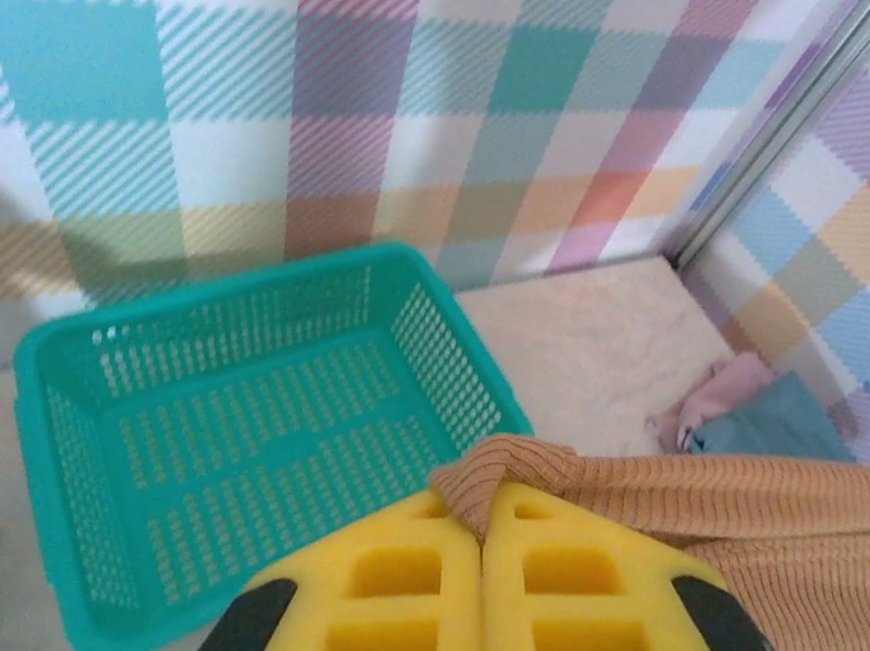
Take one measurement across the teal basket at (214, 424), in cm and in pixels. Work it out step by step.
Physical span ~ 35.8 cm
Edge pixels: (36, 516), (460, 313)
Span in the image = sqrt((460 - 36)**2 + (516 - 313)**2) = 470 px
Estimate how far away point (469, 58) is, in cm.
49.5
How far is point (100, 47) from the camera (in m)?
0.373
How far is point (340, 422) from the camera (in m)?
0.586
